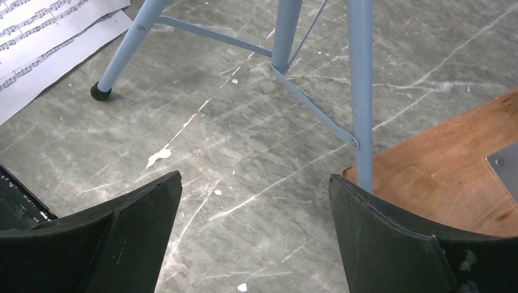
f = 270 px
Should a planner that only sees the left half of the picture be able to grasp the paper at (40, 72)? Yes
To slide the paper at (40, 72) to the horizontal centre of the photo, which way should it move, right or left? Right
